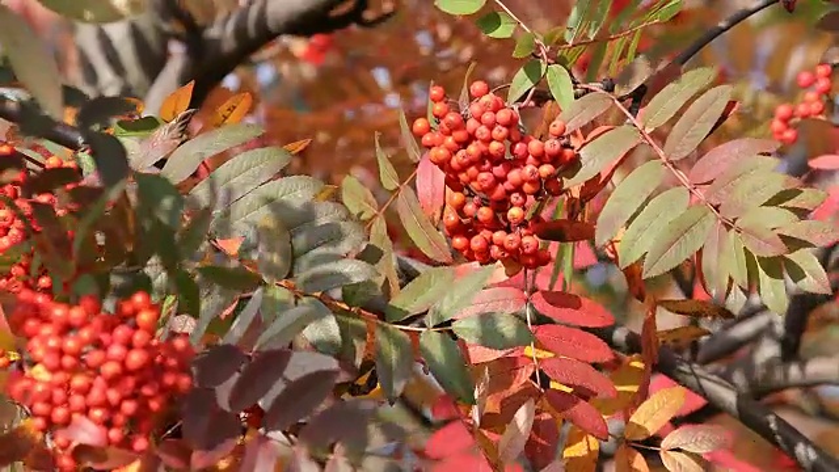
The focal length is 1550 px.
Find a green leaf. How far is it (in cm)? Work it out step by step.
Pixel: (206, 148)
Endpoints: (160, 173), (256, 125)
Size in pixels = sqrt((256 - 160)^2 + (173 - 125)^2) = 107 px
True size ≈ 5.4 cm
Depth = focal length * true size / size in pixels = 1550 * 5.4 / 107 = 78.2 cm
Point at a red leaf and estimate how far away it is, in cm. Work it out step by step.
Pixel: (572, 310)
Endpoints: (532, 298), (614, 321)
Size in pixels = sqrt((614 - 532)^2 + (321 - 298)^2) = 85 px
True size ≈ 4.7 cm
Depth = focal length * true size / size in pixels = 1550 * 4.7 / 85 = 85.7 cm
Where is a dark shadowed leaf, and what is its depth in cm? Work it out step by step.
Pixel: (239, 177)
Endpoints: (190, 202), (287, 151)
Size in pixels = sqrt((287 - 190)^2 + (202 - 151)^2) = 110 px
True size ≈ 5.5 cm
Depth = focal length * true size / size in pixels = 1550 * 5.5 / 110 = 77.5 cm
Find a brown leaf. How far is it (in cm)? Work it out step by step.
Pixel: (696, 308)
Endpoints: (658, 303), (733, 314)
Size in pixels = sqrt((733 - 658)^2 + (314 - 303)^2) = 76 px
True size ≈ 4.6 cm
Depth = focal length * true size / size in pixels = 1550 * 4.6 / 76 = 93.8 cm
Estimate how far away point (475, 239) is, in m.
0.828
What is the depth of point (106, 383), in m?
0.664
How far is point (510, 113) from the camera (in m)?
0.807
